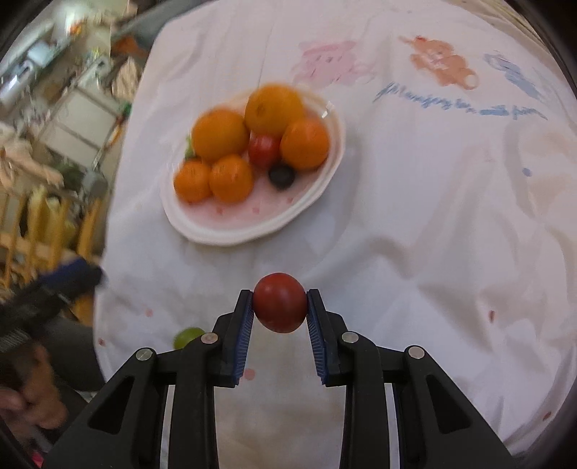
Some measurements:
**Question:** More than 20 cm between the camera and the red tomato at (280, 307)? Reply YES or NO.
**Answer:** NO

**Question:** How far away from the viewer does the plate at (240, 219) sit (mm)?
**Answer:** 197

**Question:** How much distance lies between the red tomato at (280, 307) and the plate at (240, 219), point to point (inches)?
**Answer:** 4.3

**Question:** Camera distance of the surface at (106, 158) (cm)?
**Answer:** 155.6

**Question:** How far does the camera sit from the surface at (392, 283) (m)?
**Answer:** 0.139

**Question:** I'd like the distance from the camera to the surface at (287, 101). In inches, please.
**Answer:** 6.7

